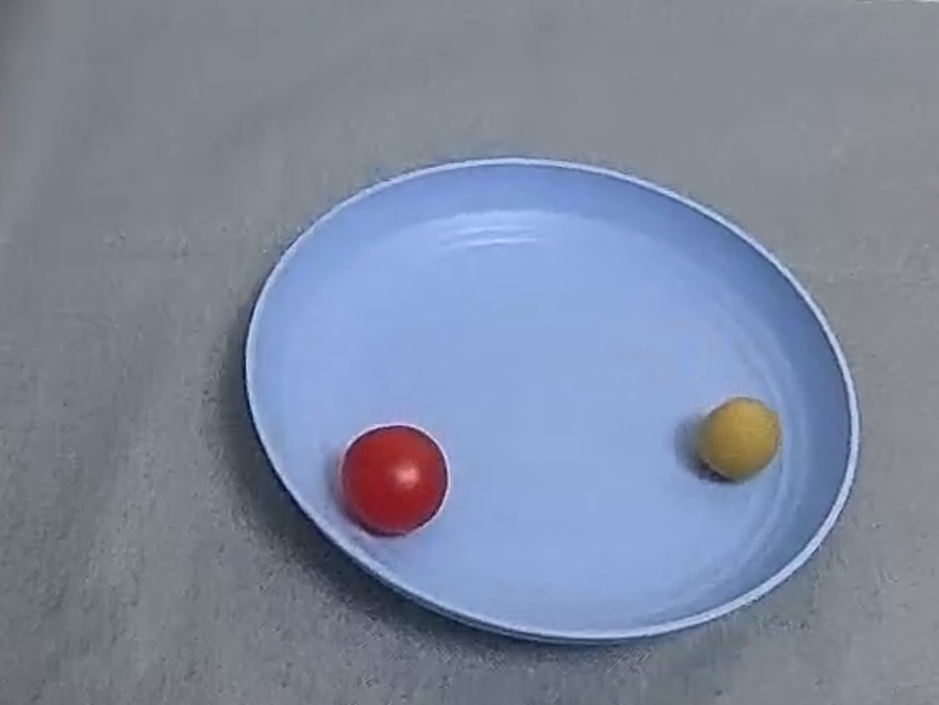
Q: Which side of the red tomato at (393,469) needs a block so the yellow-green fruit at (733,439) can't slide sideways into it, left or right, from the camera's view?
A: right
Q: Compared with the red tomato at (393,469), is the blue plate at (549,320) the object that calls for a wider grip from the robot hand?
A: yes
Q: Turned a quarter turn clockwise, would the red tomato at (393,469) sit above the yellow-green fruit at (733,439) in the picture?
A: yes
